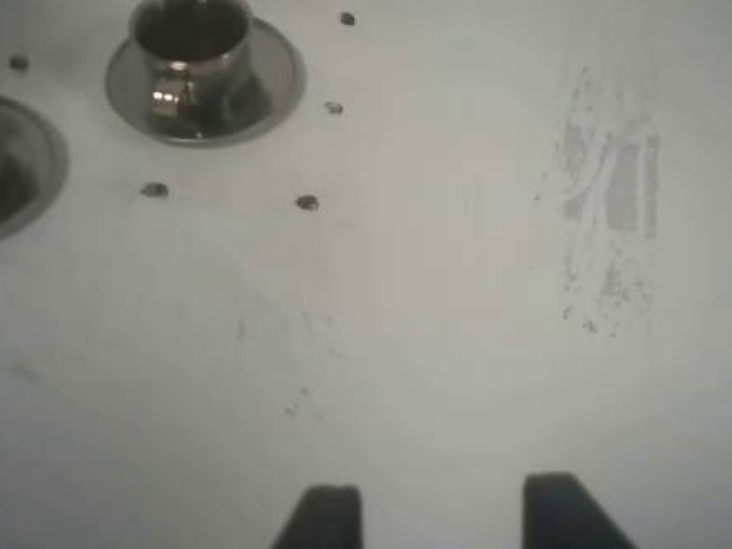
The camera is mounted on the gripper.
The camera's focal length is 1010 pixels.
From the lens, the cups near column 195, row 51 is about 0.479 meters away.
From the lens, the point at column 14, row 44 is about 0.524 meters away.
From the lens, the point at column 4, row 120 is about 0.473 meters away.
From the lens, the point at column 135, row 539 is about 0.364 meters away.
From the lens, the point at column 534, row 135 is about 0.482 meters away.
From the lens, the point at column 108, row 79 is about 0.503 meters away.
